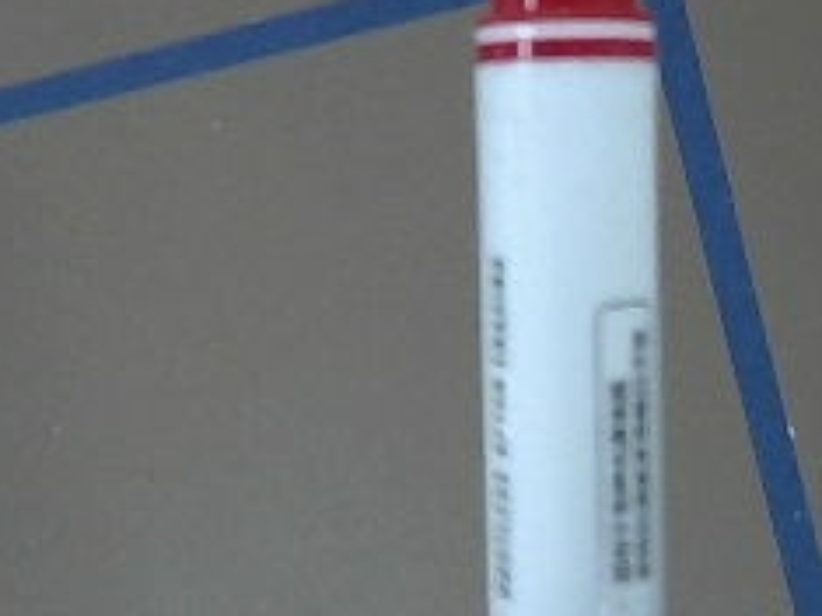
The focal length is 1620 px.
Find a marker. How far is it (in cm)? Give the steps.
Location: (568, 36)
Edges: (486, 488), (657, 485)
Apparent size = √((657 − 486)² + (488 − 485)²) = 171 px
Physical size ≈ 1.4 cm
Distance = focal length × physical size / apparent size = 1620 × 1.4 / 171 = 13.3 cm
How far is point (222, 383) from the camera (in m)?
0.441
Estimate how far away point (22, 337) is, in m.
0.455
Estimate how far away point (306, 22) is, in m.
0.415
